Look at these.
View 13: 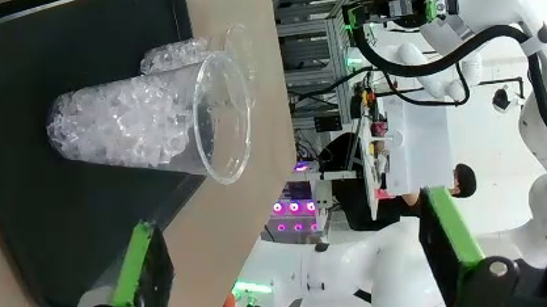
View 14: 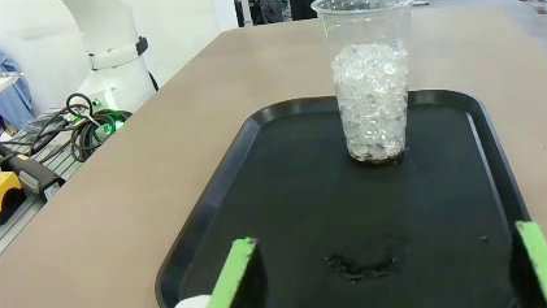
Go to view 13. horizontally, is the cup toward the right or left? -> left
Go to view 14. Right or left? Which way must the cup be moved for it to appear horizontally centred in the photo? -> left
